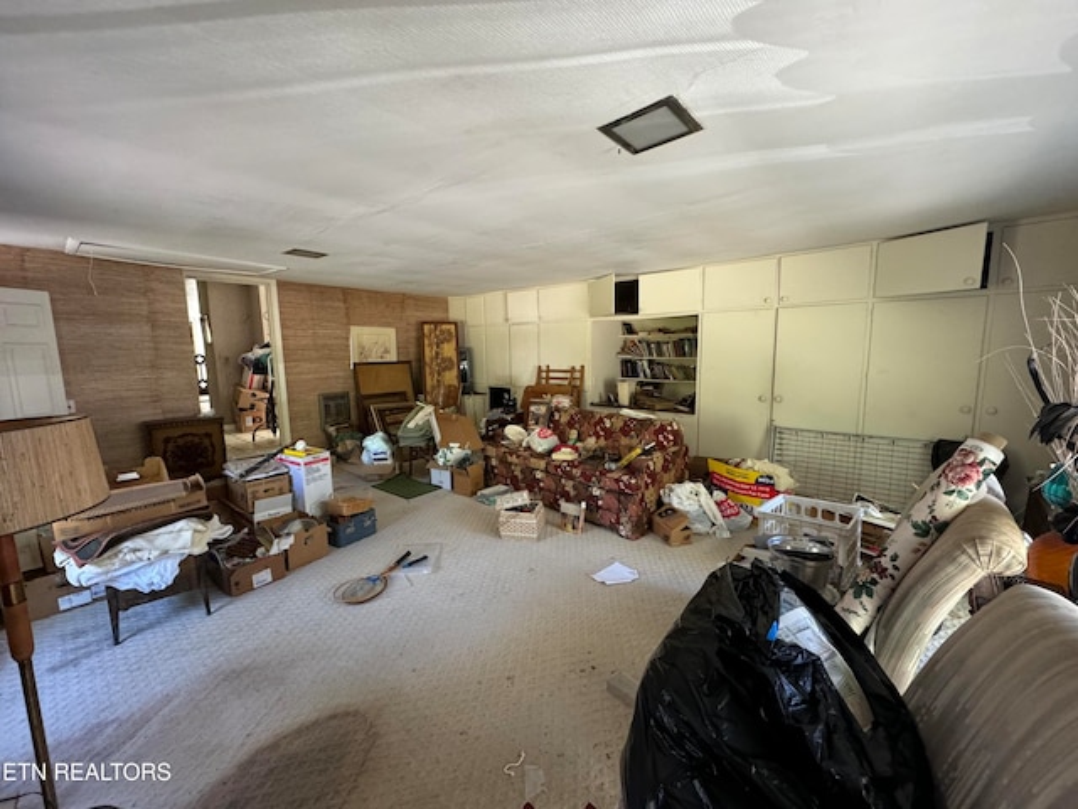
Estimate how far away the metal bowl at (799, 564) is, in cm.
185.7
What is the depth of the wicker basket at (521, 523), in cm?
306.2
